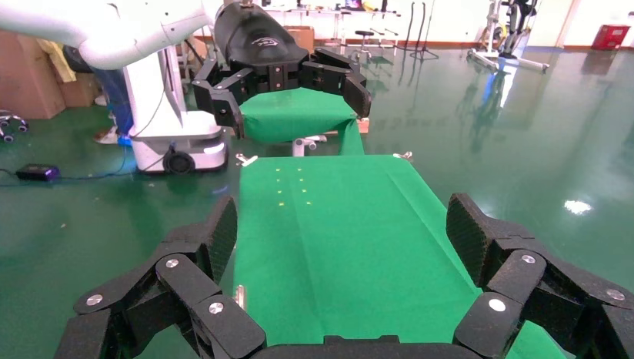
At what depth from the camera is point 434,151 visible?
250.1 centimetres

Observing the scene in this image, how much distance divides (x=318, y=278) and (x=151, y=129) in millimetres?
1828

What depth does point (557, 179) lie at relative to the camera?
2170 millimetres

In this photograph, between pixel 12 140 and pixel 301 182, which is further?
pixel 12 140

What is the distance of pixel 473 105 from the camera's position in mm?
3257

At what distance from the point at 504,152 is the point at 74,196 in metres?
2.885

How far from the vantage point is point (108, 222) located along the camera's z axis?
1.788 meters

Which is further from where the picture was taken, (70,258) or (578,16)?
(578,16)

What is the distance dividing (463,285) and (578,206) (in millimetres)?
1735

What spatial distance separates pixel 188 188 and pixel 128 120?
697 mm

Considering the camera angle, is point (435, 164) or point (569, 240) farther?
point (435, 164)

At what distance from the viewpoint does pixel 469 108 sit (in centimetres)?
320.7

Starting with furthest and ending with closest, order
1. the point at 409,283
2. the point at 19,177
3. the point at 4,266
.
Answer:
1. the point at 19,177
2. the point at 4,266
3. the point at 409,283

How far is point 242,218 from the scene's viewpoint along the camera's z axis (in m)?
0.904

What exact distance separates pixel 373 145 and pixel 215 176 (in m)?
1.187

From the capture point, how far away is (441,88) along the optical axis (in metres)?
3.664

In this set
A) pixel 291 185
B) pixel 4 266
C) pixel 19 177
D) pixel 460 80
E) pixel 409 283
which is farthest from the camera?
pixel 460 80

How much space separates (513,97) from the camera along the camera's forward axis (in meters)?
3.439

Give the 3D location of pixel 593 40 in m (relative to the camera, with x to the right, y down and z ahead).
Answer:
(4.229, -2.124, 5.058)

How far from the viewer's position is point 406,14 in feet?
15.237

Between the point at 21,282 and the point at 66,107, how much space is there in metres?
2.330

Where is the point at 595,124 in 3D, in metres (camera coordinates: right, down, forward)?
(2.432, -0.481, 2.879)

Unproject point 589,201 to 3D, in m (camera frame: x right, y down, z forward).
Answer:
(1.636, 0.132, 1.968)
